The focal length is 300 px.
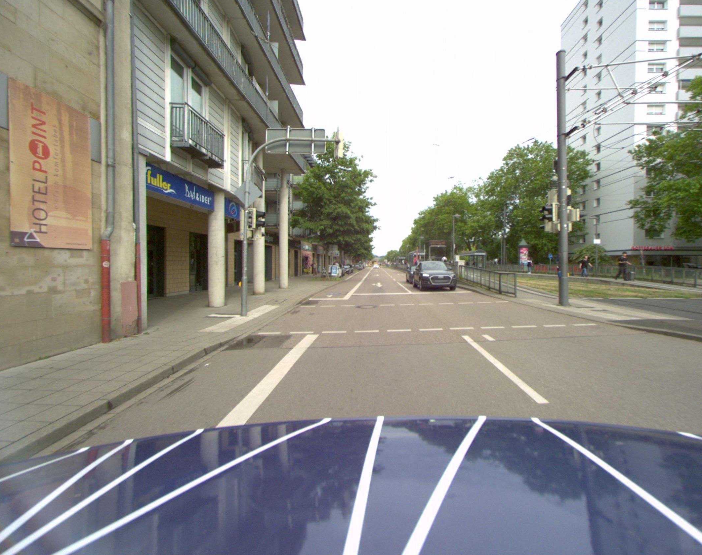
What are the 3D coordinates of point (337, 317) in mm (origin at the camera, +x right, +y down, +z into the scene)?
(-361, 1188, 9293)

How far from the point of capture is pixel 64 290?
5.17 m

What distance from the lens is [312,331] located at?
24.6 ft

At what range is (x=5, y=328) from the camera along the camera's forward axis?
175 inches

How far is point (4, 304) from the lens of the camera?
442cm

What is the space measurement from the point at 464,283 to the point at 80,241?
16.5 m

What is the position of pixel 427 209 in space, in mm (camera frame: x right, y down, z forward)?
(20442, -17968, 77168)

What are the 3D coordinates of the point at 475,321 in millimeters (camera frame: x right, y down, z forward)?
(3397, 1189, 7851)

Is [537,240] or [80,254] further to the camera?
[537,240]

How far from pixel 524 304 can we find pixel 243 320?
9210 millimetres

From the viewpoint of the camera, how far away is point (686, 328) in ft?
19.3

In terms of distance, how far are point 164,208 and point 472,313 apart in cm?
1304

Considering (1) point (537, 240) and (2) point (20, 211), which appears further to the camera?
(1) point (537, 240)

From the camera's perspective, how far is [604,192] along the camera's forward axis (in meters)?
41.3

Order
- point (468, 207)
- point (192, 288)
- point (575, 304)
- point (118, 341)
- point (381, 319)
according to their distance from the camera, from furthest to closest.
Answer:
point (468, 207) > point (192, 288) > point (575, 304) > point (381, 319) > point (118, 341)

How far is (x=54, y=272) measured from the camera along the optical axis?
197 inches

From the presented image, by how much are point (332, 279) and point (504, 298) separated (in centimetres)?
1790

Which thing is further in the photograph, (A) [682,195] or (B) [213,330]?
(A) [682,195]

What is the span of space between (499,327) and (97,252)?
8177 millimetres

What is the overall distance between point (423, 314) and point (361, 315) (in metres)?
1.94

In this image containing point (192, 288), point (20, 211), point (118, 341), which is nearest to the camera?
point (20, 211)

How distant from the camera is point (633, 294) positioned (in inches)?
499

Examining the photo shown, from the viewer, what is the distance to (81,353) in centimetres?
546
